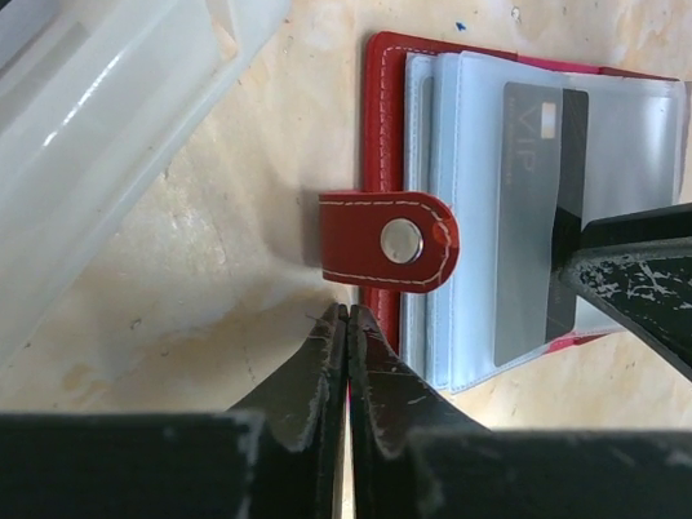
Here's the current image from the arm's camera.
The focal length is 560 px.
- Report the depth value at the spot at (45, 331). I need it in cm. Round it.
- 11 cm.
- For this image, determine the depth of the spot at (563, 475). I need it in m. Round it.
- Somewhere near 0.03 m.
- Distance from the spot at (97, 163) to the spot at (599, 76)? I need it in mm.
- About 176 mm, straight-line.
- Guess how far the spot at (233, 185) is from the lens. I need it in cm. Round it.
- It's 13 cm away.
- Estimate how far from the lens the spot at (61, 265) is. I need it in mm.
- Depth: 82 mm.
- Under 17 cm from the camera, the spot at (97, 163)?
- Yep
